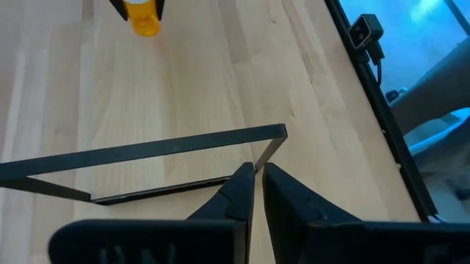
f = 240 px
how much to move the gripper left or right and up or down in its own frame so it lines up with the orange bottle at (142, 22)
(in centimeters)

left 13.6 centimeters, up 8.8 centimeters

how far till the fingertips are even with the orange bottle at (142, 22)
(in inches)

9.7 inches

